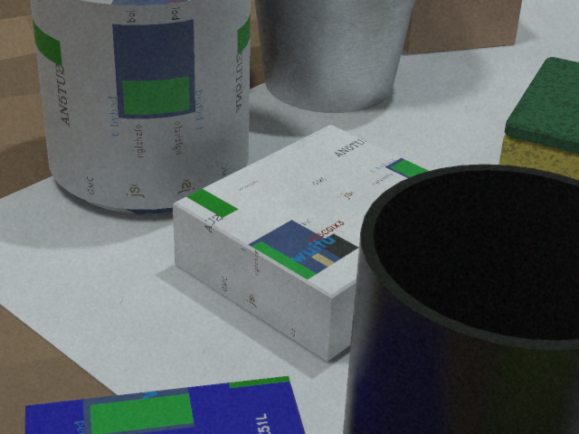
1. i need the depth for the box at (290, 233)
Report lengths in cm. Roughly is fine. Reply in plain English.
It's 35 centimeters away.
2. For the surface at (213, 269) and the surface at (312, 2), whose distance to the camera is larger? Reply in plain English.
the surface at (312, 2)
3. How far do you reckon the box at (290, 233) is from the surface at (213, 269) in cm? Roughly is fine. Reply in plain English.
I get 3 centimeters.
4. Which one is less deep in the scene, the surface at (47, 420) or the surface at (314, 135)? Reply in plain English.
The surface at (47, 420) is nearer the lens.
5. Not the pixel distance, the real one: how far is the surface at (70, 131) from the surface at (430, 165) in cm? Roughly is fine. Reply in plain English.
I get 15 centimeters.
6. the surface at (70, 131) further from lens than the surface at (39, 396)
yep
